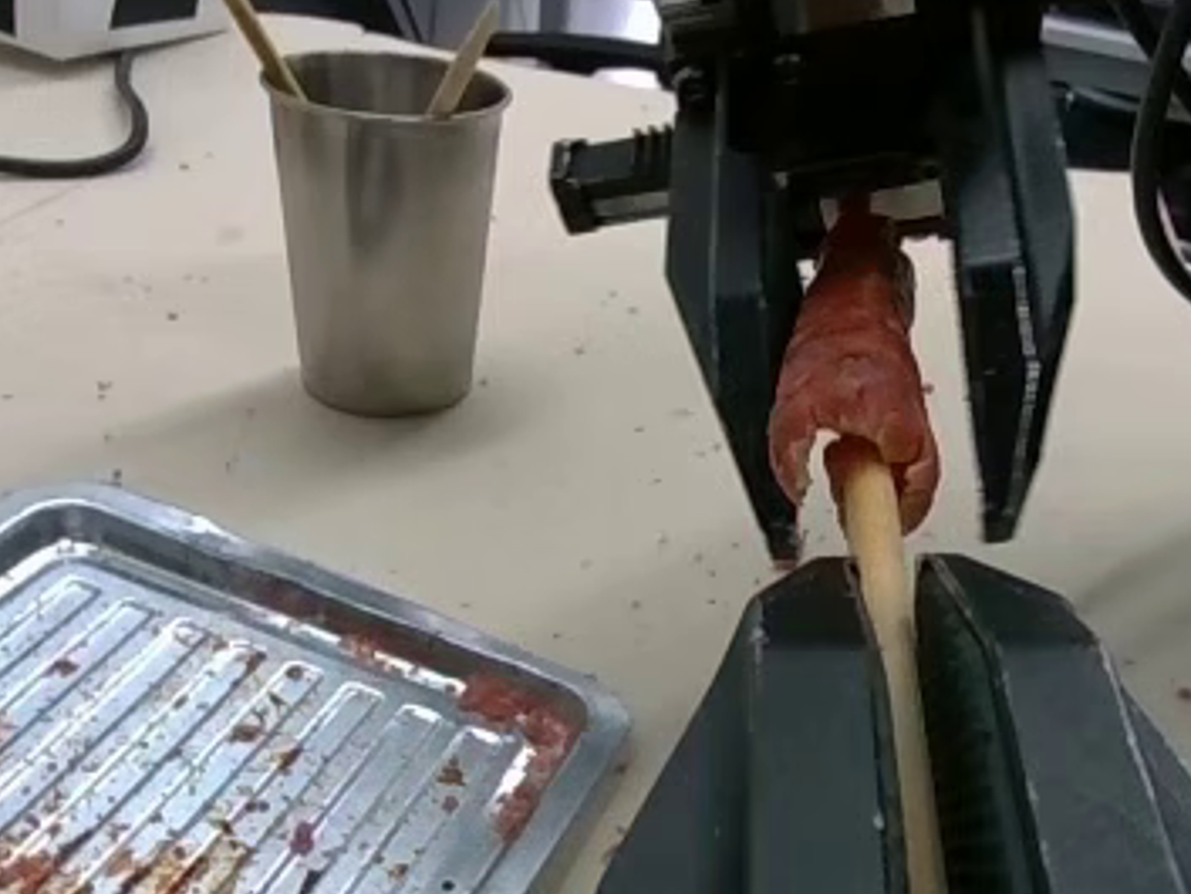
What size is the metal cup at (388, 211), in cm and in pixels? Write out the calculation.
Real size ≈ 9.8 cm
Opposite edges: (388, 55), (388, 413)
Size in pixels = 413 - 55 = 358 px
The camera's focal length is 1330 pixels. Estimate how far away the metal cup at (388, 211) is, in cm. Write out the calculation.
Depth = focal length · real size / size in pixels = 1330 · 9.8 / 358 = 36.4 cm
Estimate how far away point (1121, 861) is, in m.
0.065
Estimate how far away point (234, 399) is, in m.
0.370
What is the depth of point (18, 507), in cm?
28.7
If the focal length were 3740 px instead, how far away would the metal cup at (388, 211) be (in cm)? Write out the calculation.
Depth = focal length · real size / size in pixels = 3740 · 9.8 / 358 = 102.4 cm
